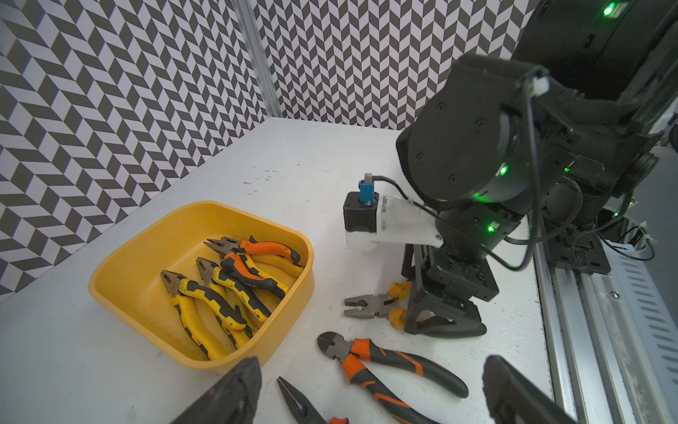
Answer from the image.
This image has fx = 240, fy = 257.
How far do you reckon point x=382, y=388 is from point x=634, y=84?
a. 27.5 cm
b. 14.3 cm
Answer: a
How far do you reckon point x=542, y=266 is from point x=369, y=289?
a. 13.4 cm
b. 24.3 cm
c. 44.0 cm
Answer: b
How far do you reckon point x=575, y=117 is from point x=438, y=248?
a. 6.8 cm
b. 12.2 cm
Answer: b
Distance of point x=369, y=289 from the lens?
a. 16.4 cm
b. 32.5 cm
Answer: b
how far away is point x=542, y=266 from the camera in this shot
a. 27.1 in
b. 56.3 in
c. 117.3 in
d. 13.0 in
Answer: d
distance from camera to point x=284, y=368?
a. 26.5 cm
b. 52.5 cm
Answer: a
